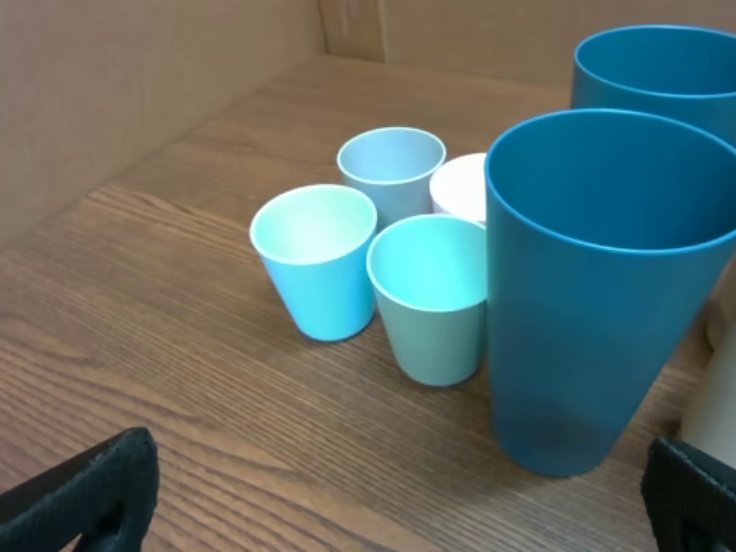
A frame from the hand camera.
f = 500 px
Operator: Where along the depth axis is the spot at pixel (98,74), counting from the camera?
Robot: 50.1 centimetres
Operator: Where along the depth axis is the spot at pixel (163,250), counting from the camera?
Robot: 44.1 centimetres
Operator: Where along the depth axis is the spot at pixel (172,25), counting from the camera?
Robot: 55.0 centimetres
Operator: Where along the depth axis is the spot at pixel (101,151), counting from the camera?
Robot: 52.7 centimetres
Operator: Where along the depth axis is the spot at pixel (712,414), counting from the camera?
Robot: 20.1 centimetres
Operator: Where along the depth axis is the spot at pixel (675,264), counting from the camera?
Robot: 13.9 centimetres
